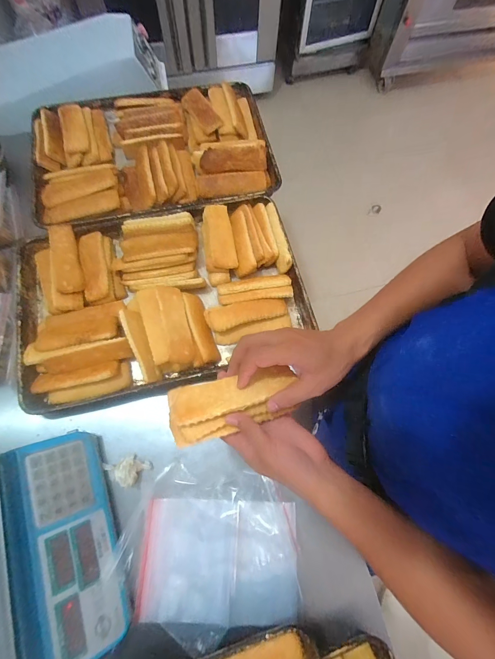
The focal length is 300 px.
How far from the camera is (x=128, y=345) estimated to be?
60.5 cm

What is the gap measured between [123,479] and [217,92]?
1006mm

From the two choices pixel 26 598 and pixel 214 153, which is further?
pixel 214 153

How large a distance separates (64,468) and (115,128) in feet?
2.82

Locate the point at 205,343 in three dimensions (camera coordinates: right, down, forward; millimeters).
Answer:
(-88, 30, 628)

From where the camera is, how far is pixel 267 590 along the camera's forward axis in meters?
0.53

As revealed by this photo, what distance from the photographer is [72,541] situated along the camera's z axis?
1.608 ft

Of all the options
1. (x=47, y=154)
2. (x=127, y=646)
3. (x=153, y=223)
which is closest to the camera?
(x=127, y=646)

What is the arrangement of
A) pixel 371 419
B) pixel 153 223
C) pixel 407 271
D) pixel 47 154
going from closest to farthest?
pixel 371 419 < pixel 407 271 < pixel 153 223 < pixel 47 154

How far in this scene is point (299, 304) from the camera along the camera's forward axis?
2.240 feet

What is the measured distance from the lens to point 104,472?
1.841 ft

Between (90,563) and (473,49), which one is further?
(473,49)

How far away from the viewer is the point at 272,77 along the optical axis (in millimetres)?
1978

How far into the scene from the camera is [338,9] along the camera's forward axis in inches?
78.17

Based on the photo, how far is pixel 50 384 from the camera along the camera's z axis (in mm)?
589

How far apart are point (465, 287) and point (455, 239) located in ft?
0.23

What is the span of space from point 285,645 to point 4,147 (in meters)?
1.24

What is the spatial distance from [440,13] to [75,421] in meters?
2.62

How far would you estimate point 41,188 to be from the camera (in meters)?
0.74

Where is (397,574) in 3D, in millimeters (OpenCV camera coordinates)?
(159, 260, 320)

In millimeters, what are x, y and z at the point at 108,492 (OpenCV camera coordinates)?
(-252, 296, 547)

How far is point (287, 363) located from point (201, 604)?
0.47 m

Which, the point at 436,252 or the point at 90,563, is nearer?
the point at 436,252
